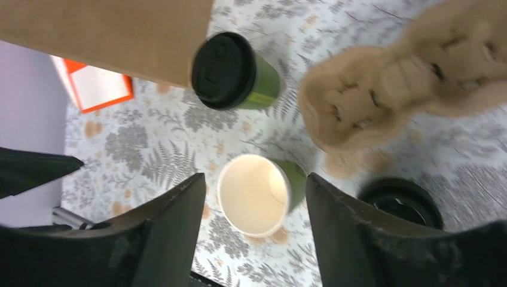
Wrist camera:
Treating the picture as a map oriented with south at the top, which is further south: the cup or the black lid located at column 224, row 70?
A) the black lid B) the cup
A

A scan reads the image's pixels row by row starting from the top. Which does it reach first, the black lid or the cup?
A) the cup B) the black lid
B

